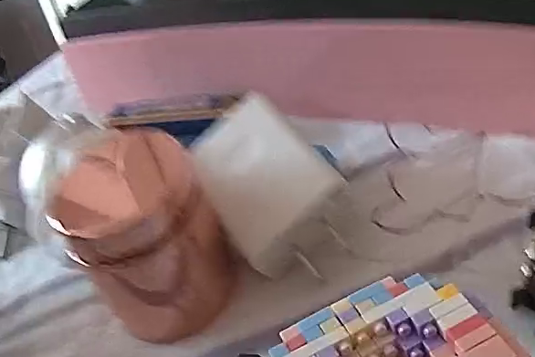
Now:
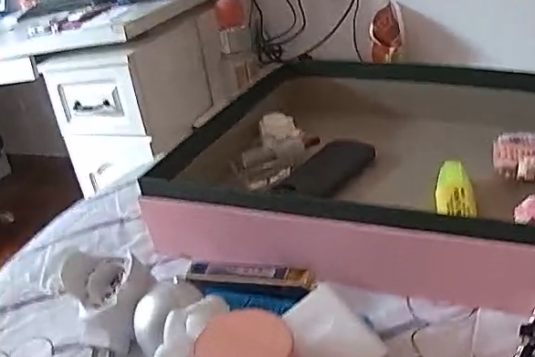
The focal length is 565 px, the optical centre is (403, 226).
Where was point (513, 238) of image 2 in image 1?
[530, 20]
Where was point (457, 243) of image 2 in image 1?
[452, 33]
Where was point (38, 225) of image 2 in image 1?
hidden
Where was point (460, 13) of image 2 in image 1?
out of view
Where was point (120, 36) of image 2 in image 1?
out of view
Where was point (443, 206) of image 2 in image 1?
hidden
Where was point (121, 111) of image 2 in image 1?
hidden
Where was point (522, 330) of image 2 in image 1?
out of view
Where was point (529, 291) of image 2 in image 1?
out of view
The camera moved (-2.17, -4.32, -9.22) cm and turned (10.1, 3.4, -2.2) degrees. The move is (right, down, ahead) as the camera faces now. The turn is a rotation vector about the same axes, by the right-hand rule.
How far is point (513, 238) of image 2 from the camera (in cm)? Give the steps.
Same point in image 1: (530, 20)
Lens distortion: too large to triangulate
Depth by eye ~ 28.7 cm
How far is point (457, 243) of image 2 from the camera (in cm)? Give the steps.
Same point in image 1: (452, 33)
Lens distortion: too large to triangulate
Depth by eye ~ 29.7 cm
